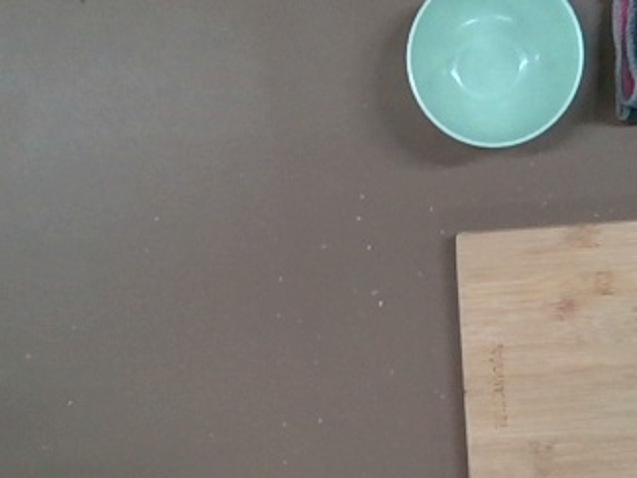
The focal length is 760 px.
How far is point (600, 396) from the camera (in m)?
0.591
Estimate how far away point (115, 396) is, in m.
0.617
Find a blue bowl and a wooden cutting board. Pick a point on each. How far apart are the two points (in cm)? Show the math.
Blue bowl: pixel (496, 56), depth ≈ 54.5 cm
Wooden cutting board: pixel (610, 337), depth ≈ 58.2 cm
Difference in the image plane ≈ 22.4 cm
Depth difference = 58.2 - 54.5 = 3.7 cm
Straight-line distance = √(difference in the image plane² + depth difference²) = √(22.4² + 3.7²) = 22.7 cm
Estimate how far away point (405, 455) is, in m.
0.620
